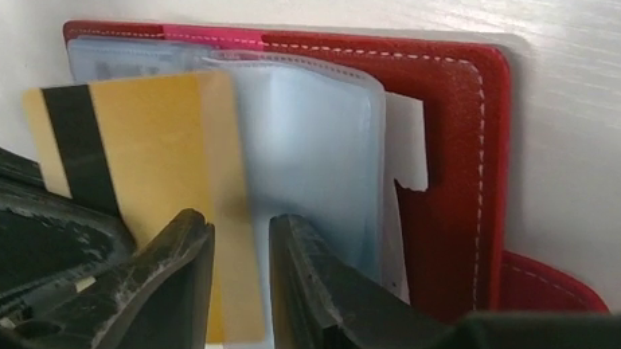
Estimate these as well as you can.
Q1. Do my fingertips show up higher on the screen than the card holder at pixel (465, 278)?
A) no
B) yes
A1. B

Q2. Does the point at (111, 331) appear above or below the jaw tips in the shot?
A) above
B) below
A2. B

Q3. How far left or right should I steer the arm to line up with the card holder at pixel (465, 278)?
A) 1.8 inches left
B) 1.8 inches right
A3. B

